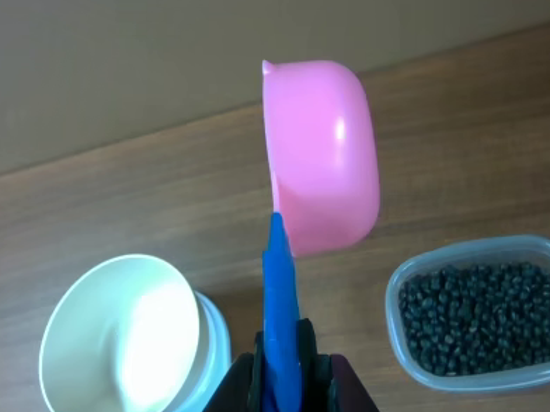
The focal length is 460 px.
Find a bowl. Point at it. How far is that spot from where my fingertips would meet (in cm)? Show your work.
Where the fingertips would meet: pixel (293, 377), depth ≈ 9.5 cm
Bowl: pixel (510, 248), depth ≈ 39.4 cm
Forward = object depth − fingertip depth = 39.4 − 9.5 = 29.9 cm
Right of the fingertips ≈ 18.8 cm
Down from the fingertips ≈ -0.2 cm
Distance = √(forward² + right² + down²) = √(29.9² + 18.8² + (-0.2)²) = 35.3 cm
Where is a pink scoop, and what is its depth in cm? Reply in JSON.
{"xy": [319, 129], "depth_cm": 13.7}
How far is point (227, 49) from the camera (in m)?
0.550
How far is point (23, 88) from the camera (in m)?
0.571
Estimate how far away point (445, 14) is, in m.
0.538
